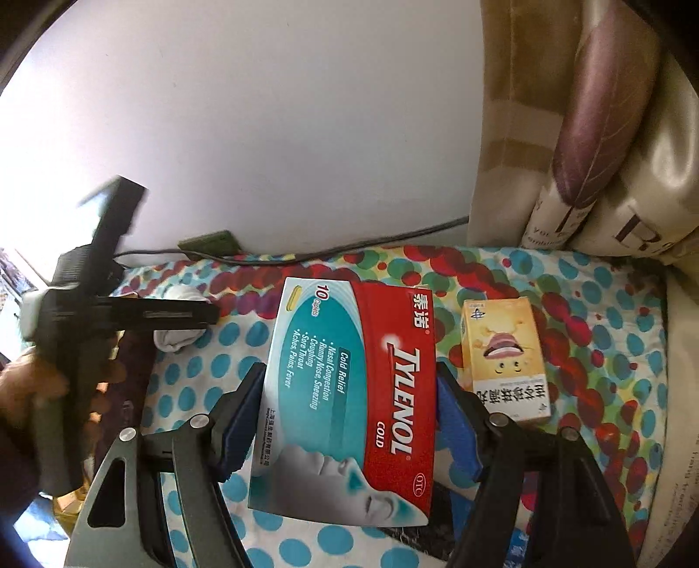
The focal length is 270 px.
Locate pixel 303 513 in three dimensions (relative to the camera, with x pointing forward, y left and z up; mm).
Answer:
(74, 16, -79)

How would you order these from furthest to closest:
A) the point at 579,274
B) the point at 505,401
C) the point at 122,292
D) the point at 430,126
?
the point at 122,292 > the point at 579,274 > the point at 430,126 > the point at 505,401

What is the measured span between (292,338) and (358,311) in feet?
0.099

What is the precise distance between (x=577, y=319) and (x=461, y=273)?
0.115 m

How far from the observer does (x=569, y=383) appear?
5.53 inches

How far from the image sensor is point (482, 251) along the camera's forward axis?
0.223m

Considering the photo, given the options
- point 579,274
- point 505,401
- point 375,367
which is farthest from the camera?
point 579,274

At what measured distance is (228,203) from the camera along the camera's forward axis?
0.827 feet

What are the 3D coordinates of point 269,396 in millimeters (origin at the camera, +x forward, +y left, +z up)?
(98, 31, -39)

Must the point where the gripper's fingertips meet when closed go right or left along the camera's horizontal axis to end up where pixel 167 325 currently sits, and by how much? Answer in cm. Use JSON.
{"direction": "left", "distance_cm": 11.7}

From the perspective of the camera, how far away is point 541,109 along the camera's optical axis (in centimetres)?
11.4

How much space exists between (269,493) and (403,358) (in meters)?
0.076

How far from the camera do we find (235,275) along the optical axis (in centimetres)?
28.3

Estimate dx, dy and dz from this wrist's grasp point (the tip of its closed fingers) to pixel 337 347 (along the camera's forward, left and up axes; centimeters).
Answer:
(-2.2, 0.6, 1.6)

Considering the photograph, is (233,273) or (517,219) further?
(233,273)

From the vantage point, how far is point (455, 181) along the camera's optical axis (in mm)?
195

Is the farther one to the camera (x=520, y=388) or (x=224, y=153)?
(x=224, y=153)

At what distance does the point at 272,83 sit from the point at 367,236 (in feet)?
0.546

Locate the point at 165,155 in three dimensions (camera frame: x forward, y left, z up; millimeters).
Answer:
(202, 189, 146)

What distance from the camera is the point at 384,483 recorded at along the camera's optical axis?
0.080 meters

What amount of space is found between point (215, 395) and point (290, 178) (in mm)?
203

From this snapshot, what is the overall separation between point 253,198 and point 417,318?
0.690 feet

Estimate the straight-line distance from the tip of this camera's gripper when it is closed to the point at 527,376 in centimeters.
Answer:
10.7

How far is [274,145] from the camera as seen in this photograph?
0.195 m

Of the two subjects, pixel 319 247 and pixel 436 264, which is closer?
pixel 436 264

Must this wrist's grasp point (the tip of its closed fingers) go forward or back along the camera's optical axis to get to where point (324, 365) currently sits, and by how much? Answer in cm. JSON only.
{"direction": "back", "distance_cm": 2.6}

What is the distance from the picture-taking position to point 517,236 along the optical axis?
208 mm
